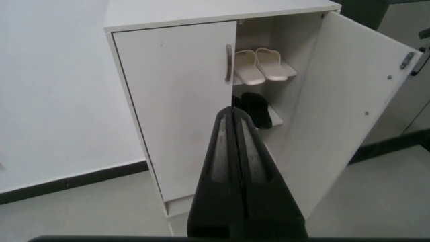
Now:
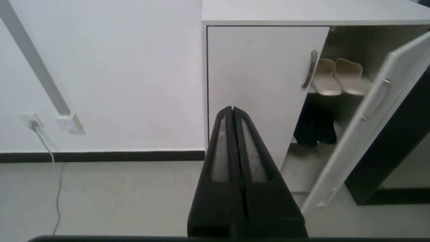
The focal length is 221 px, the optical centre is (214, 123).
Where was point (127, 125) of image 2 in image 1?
[60, 149]
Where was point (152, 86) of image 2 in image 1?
[78, 102]
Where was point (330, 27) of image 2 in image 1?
[237, 21]
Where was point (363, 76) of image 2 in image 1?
[282, 62]
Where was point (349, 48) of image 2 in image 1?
[268, 38]
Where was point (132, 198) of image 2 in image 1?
[81, 227]
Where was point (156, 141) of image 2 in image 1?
[98, 159]
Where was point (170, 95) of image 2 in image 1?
[102, 109]
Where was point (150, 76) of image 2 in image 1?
[74, 92]
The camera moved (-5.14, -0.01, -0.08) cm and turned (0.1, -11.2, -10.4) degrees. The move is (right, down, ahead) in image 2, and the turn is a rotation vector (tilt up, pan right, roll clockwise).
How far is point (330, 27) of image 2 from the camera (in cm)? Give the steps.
In image 1: (237, 21)
Lens distortion: small
Without the rotation = (237, 21) rotated by (-0.1, 11.2, 10.4) degrees = (301, 27)
Disparity in x = 301 - 330 = -29 px
Pixels from centre = 301 - 214 = 87 px
Depth = (focal length * move right - pixels from centre * move ahead) / disparity = (221 * (-5.14) - 87 * (-0.08)) / (-29) = (-1135.94 - (-6.96)) / (-29) = -1128.98 / (-29) = 38.9 cm
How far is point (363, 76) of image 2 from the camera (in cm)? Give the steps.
In image 1: (282, 62)
Lens distortion: small
Without the rotation = (282, 62) rotated by (-0.1, 11.2, 10.4) degrees = (344, 76)
Disparity in x = 344 - 363 = -19 px
Pixels from centre = 344 - 214 = 130 px
Depth = (focal length * move right - pixels from centre * move ahead) / disparity = (221 * (-5.14) - 130 * (-0.08)) / (-19) = (-1135.94 - (-10.4)) / (-19) = -1125.54 / (-19) = 59.2 cm
